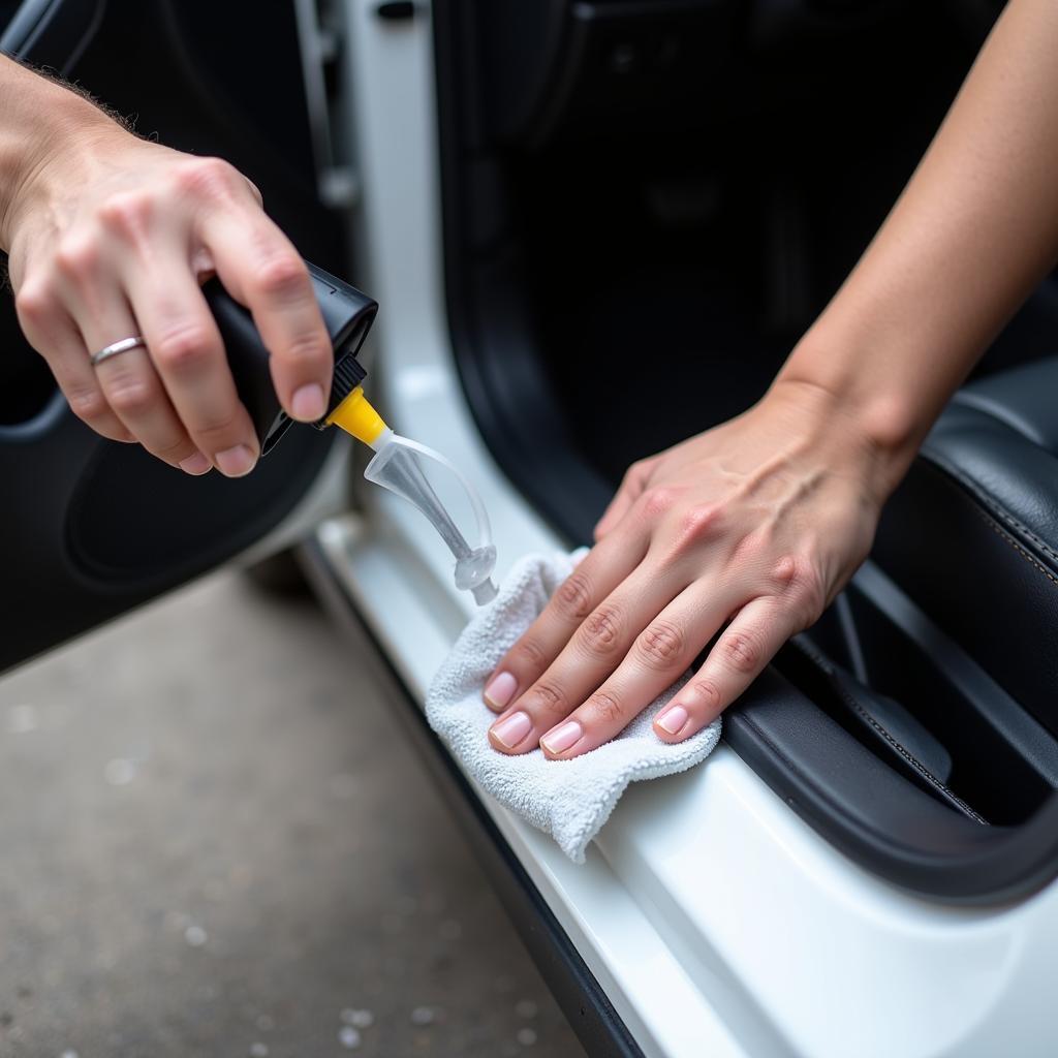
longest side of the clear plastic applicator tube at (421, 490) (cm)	8.9
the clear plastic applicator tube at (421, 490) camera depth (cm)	58.0
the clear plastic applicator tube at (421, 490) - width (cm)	2.1
